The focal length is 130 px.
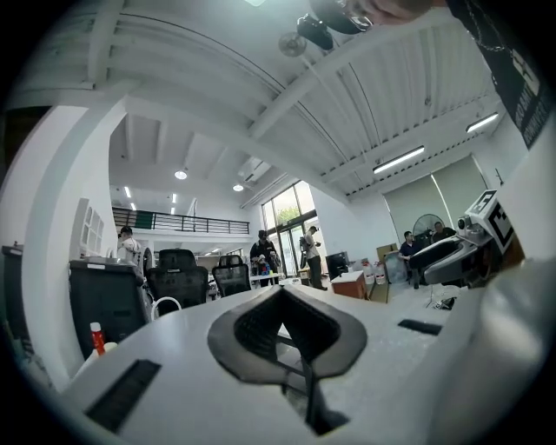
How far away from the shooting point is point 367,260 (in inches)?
144.28

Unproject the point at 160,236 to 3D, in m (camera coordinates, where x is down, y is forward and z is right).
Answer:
(0.704, 4.558, -5.141)

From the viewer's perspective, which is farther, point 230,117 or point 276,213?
point 276,213

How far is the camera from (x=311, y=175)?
2.468 meters

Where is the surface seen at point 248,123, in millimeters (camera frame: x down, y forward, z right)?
(-1256, 1450, -392)

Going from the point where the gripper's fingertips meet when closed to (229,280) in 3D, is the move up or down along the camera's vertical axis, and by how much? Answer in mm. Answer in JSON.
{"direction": "down", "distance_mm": 756}

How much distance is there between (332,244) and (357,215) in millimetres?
1367

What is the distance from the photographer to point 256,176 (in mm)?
6472

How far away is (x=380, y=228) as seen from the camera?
138.26 inches

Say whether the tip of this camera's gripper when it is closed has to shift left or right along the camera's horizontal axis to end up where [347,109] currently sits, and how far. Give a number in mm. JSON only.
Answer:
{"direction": "right", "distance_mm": 935}

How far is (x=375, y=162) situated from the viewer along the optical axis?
2.495 metres

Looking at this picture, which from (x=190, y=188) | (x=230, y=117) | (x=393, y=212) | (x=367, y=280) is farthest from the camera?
(x=190, y=188)

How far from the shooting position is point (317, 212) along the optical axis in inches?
202.24

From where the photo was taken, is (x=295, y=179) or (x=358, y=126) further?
(x=295, y=179)

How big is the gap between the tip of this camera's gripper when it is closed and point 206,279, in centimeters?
116.2

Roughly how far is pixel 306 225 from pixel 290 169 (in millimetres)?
3925

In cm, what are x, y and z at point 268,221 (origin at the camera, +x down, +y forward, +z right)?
(2.6, 750.6, -59.4)

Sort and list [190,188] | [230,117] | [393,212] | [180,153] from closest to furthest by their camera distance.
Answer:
[230,117]
[393,212]
[180,153]
[190,188]

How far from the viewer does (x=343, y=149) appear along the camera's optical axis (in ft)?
6.889

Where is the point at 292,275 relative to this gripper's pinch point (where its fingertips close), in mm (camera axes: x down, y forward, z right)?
(2550, 5867, 661)

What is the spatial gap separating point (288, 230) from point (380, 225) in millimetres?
4007

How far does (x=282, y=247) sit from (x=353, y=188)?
13.982ft

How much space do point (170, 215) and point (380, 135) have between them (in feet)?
26.016

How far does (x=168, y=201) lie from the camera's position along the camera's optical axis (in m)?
5.730

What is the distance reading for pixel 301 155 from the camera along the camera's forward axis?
2.166 meters

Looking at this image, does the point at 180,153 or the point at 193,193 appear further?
the point at 193,193

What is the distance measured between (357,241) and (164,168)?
29.889 ft
